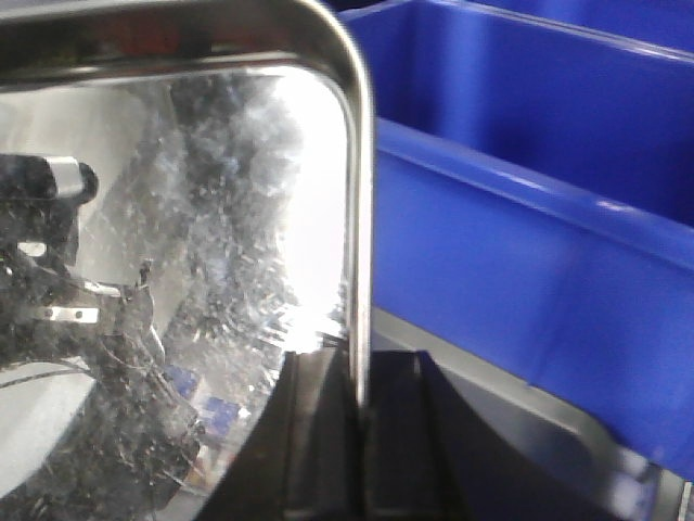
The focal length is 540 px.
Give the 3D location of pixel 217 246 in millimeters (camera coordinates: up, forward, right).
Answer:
(-1, 158, -38)

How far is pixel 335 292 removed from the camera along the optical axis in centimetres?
14.5

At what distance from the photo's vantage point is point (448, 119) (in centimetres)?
64.9

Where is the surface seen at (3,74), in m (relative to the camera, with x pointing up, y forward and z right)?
(0.053, 0.168, -0.107)

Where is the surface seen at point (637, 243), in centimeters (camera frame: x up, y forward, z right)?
(0.0, 26.2, 14.0)

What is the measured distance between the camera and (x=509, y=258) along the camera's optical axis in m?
0.322

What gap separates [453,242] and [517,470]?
272mm

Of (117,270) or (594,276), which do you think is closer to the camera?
(117,270)

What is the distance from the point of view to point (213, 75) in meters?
0.159

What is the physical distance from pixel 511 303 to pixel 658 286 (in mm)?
87

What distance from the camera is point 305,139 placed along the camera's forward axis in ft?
0.493

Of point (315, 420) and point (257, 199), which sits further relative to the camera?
point (257, 199)

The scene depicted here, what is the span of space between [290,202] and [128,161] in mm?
55

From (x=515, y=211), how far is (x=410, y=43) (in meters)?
0.392

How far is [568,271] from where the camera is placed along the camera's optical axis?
0.301 m

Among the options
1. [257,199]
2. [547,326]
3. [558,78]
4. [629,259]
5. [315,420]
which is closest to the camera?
[315,420]

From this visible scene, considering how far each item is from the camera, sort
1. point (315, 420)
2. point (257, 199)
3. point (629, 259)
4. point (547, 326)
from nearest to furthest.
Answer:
point (315, 420) → point (257, 199) → point (629, 259) → point (547, 326)

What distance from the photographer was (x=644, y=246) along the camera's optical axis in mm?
261

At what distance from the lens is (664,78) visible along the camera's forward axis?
1.614 ft

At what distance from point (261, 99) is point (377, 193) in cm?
24.1

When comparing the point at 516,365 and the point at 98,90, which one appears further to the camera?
the point at 516,365

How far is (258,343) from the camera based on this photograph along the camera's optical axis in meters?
0.152

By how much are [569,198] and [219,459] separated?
0.205 metres
